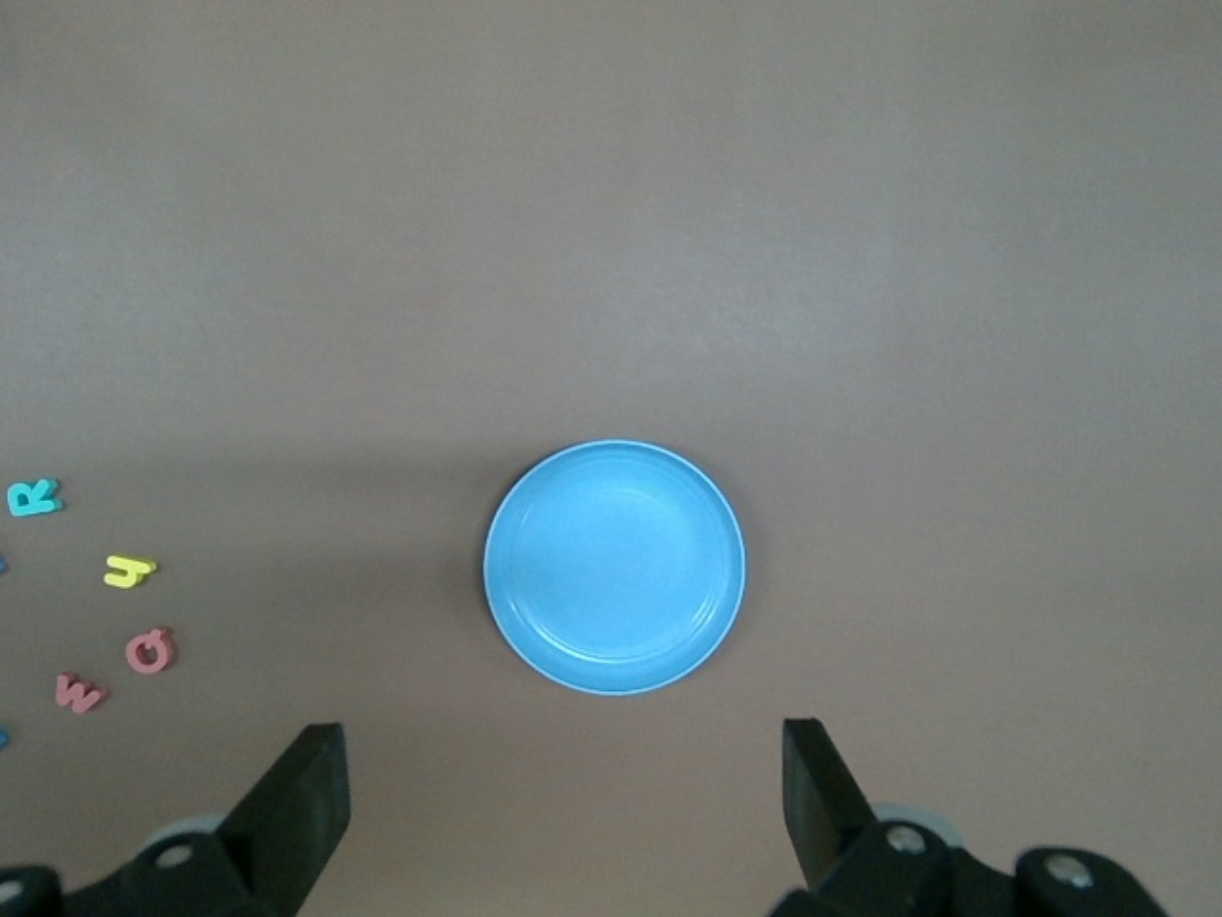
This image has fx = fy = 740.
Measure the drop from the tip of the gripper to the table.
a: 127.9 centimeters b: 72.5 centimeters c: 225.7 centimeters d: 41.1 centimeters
d
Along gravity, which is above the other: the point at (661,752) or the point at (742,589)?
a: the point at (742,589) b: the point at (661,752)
a
